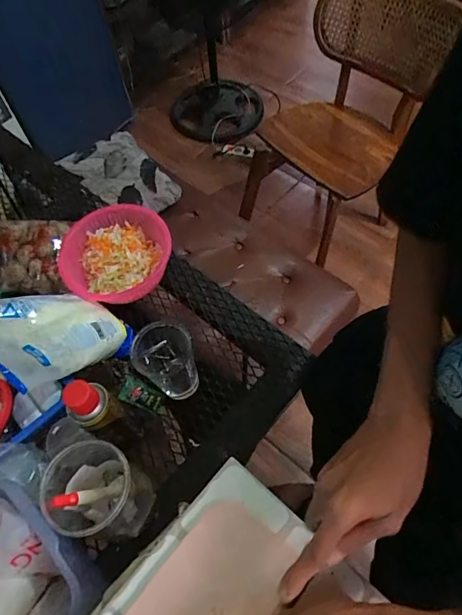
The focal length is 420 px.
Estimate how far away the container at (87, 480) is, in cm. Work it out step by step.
Edge pixels: (38, 493), (154, 493)
Actual size ≈ 14.1 cm
Apparent size = 154 - 38 = 116 px
Distance = focal length · actual size / apparent size = 420 · 14.1 / 116 = 51.1 cm
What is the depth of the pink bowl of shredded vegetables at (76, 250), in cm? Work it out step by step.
Edge pixels: (57, 255), (170, 255)
Actual size ≈ 19.7 cm
Apparent size = 170 - 57 = 113 px
Distance = focal length · actual size / apparent size = 420 · 19.7 / 113 = 73.2 cm
